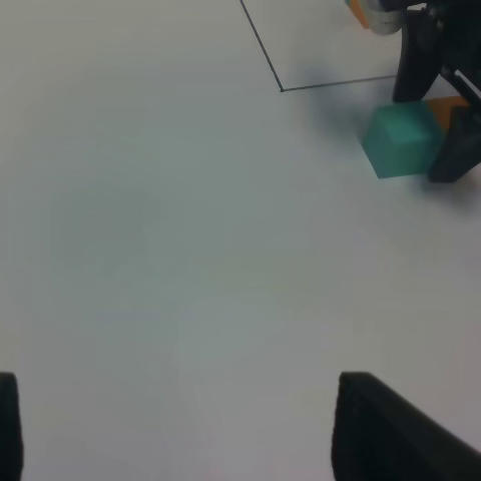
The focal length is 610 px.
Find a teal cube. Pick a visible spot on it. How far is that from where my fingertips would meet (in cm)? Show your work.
Where the fingertips would meet: pixel (182, 392), depth: about 12.4 cm
Teal cube: pixel (404, 137), depth: about 45.8 cm
Ahead = object depth - fingertip depth = 45.8 - 12.4 = 33.4 cm
Right of the fingertips: about 17.5 cm
Down from the fingertips: about -11.0 cm
Total distance = sqrt(ahead^2 + right^2 + down^2) = sqrt(33.4^2 + 17.5^2 + (-11.0)^2) = 39.3 cm
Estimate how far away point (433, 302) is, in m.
0.408
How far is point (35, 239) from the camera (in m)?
0.432
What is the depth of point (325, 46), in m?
0.579
